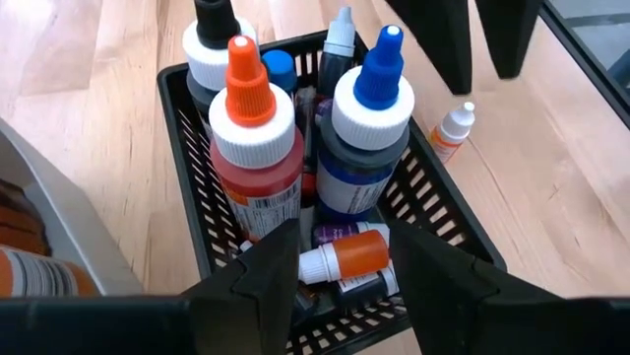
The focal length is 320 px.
Tell me how wide the blue-tipped bottle at (366, 129) is. -> Approximately 2.8 cm.
I want to know how far the small bottle at (449, 133) is from the blue-tipped bottle at (366, 129). -> Approximately 10.1 cm.
Which is at a greater distance from the camera, the orange-tipped bottle at (257, 146) or the small bottle at (449, 133)? -> The small bottle.
